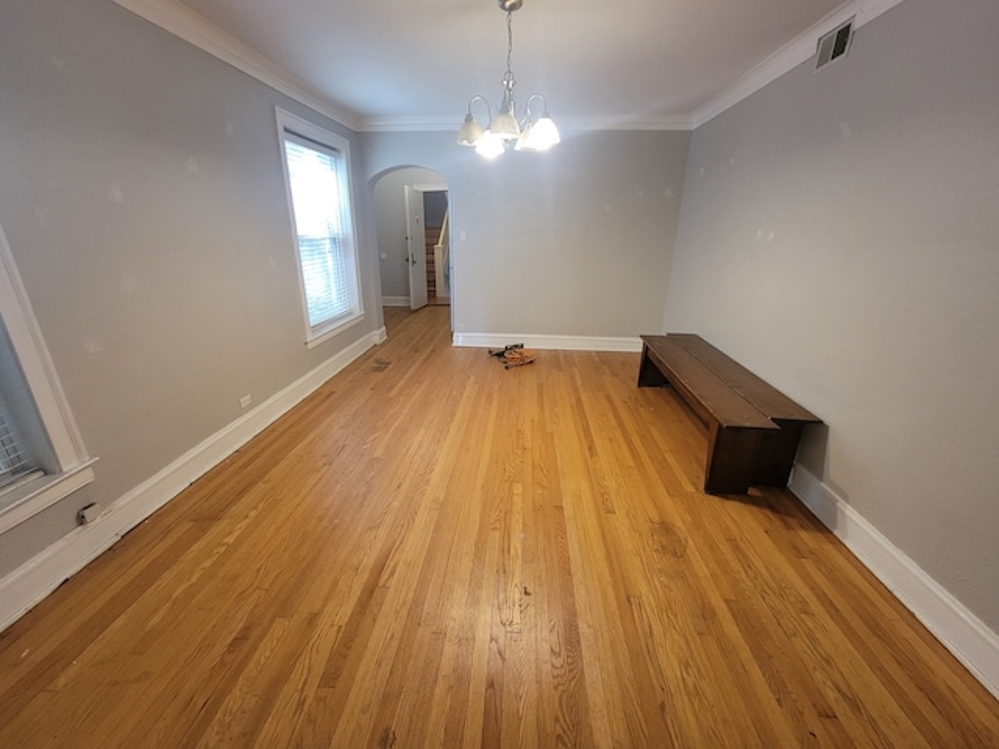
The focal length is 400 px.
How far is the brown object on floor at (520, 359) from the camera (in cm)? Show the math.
Endpoints: (502, 361), (532, 354)
Physical span ≈ 34.1 cm
Span in the image = √((532 - 502)² + (361 - 354)²) = 31 px
Distance from the camera = focal length · physical span / span in the image = 400 · 34.1 / 31 = 440.0 cm
